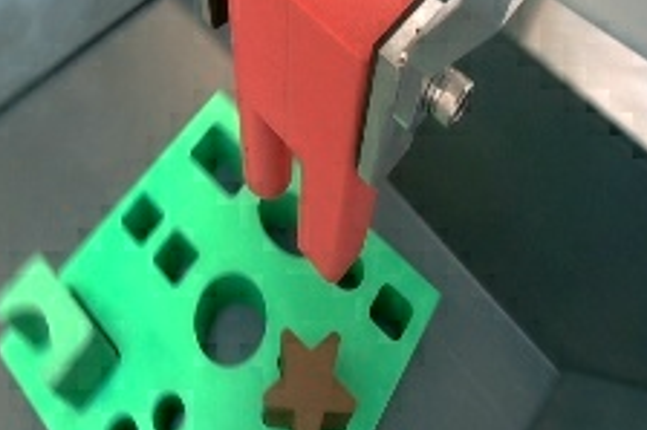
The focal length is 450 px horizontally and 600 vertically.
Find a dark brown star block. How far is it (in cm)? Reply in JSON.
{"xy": [307, 399], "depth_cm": 25.6}
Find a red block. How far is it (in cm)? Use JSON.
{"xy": [310, 12], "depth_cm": 12.0}
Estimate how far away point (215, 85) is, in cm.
47.9
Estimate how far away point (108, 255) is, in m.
0.35
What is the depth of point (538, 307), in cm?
35.5
